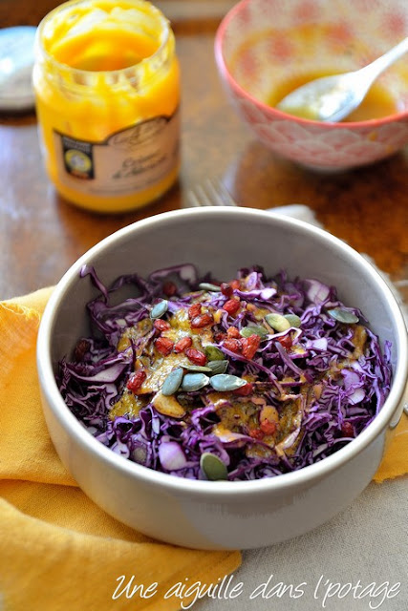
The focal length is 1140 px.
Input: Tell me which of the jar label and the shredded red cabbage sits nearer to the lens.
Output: The shredded red cabbage.
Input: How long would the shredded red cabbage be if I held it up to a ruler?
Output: Around 5.3 inches.
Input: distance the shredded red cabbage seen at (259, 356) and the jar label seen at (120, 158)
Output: Around 6.3 inches.
